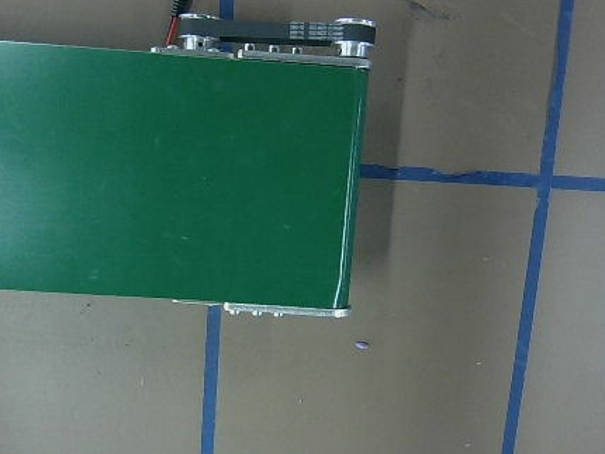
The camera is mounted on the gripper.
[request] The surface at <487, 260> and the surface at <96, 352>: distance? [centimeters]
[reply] 30.2 centimeters
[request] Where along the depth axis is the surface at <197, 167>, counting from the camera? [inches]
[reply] 15.7 inches
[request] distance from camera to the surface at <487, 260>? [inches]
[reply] 19.4 inches
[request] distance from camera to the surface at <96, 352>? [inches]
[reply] 18.9 inches
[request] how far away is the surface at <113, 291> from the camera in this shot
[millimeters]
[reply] 402 millimeters
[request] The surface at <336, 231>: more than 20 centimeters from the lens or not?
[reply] yes
